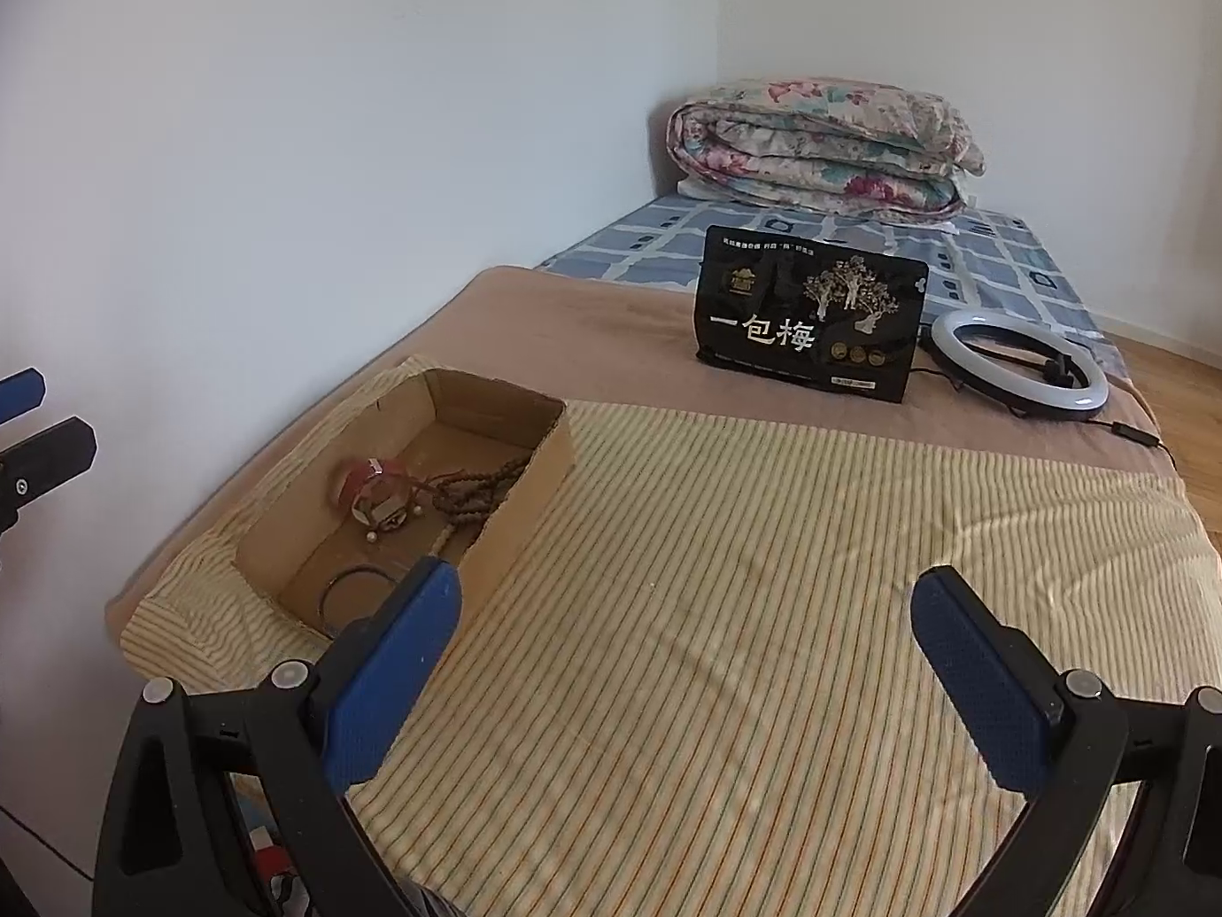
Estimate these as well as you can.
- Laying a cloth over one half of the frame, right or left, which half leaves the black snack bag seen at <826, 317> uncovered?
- left
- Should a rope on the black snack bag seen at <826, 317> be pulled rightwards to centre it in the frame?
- no
